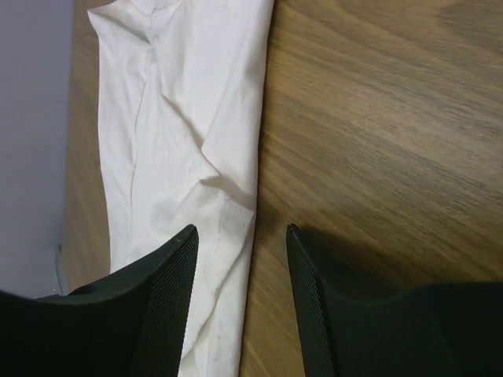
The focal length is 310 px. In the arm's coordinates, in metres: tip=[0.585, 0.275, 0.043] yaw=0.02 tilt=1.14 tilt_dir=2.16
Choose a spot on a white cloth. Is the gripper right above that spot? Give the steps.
White cloth: at (182, 62)
Going straight down, the gripper lands at: (269, 227)
Error right in the image ≈ -0.067 m
Error up in the image ≈ 0.105 m
Image right, in the arm's axes = (cos(yaw), sin(yaw)) = (cos(0.02), sin(0.02)) = (1.000, 0.020)
Image up, in the arm's axes = (-sin(yaw), cos(yaw)) = (-0.020, 1.000)
Move = error right * image right + error up * image up = -0.067 * (1.000, 0.020) + 0.105 * (-0.020, 1.000) = (-0.069, 0.104) m
Goal = tip + move = (0.585, 0.275) + (-0.069, 0.104) = (0.516, 0.379) m
Distance to move = sqrt((-0.069)^2 + 0.104^2) = 0.125 m
Lined up (within 0.02 m)? 0.125 >= 0.02, so no
